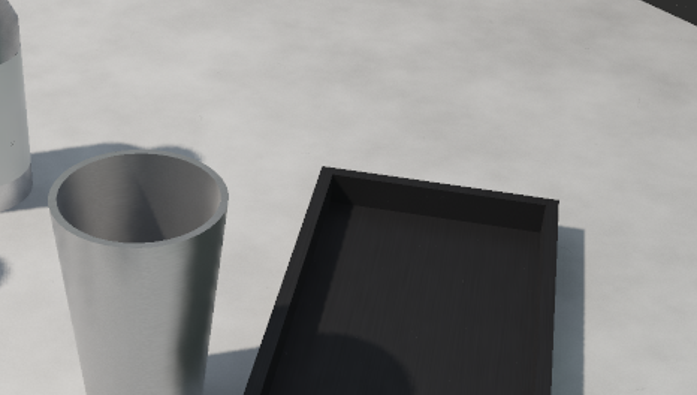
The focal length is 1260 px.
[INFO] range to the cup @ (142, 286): 44.8 cm.
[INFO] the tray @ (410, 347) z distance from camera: 55.5 cm.
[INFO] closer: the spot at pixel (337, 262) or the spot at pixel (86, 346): The spot at pixel (86, 346).
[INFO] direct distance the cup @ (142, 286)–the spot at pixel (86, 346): 4.7 cm.
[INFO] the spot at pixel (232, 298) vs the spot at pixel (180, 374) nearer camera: The spot at pixel (180, 374).
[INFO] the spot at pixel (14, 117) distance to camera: 60.7 cm.
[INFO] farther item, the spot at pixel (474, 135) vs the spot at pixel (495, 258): The spot at pixel (474, 135).
